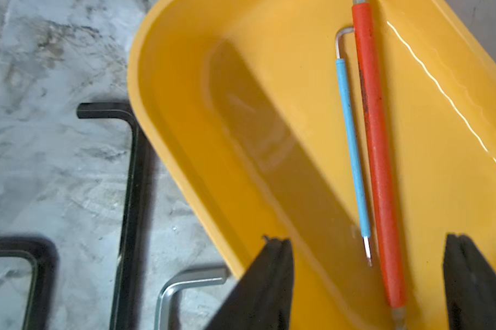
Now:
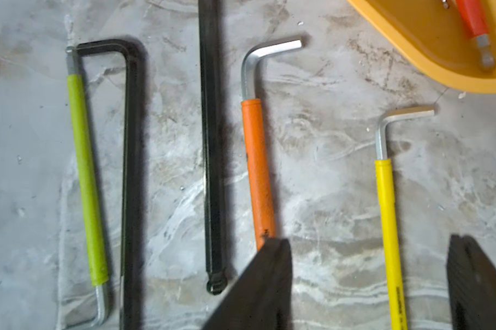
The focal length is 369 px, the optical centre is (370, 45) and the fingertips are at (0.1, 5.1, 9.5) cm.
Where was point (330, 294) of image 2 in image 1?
out of view
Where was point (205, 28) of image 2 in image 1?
[126, 242]
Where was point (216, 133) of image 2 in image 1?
out of view
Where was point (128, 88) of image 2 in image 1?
[30, 296]
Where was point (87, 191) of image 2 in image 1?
out of view
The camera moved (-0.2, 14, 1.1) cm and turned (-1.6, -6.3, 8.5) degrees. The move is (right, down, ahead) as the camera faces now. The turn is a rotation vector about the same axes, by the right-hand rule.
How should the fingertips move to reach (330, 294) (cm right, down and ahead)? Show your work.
Same point in image 1: out of view, so can't triangulate
Depth ≈ 20.8 cm
Right of the camera ≈ -2.3 cm
Down from the camera ≈ 13.1 cm
Offset = (right, down, depth) - fingertips = (-2.3, 13.1, 20.8) - (0.1, 5.1, 9.5) = (-2.4, 8.0, 11.3) cm
Between the fingers? no
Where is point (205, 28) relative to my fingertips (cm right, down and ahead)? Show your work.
Same point in image 1: (126, 242)
Lens distortion: small
Without the rotation = (126, 242) rotated by (1.6, 6.3, -8.5) degrees = (211, 246)
Disparity in y = 246 - 28 = 218 px
Pixels from centre = 246 - 45 = 201 px
Depth = (focal length * move down - pixels from centre * move ahead) / disparity = (369 * 14 - 201 * 1.1) / 218 = (5166 - 221.1) / 218 = 4944.9 / 218 = 22.7 cm
Right of the camera = (x - centre x) * depth / focal length = (205 - 370) * 22.7 / 369 = -10.2 cm
Down from the camera = (y - centre y) * depth / focal length = (28 - 45) * 22.7 / 369 = -1.0 cm
Offset = (right, down, depth) - fingertips = (-10.2, -1.0, 22.7) - (0.1, 5.1, 9.5) = (-10.3, -6.1, 13.2) cm
Between the fingers? no
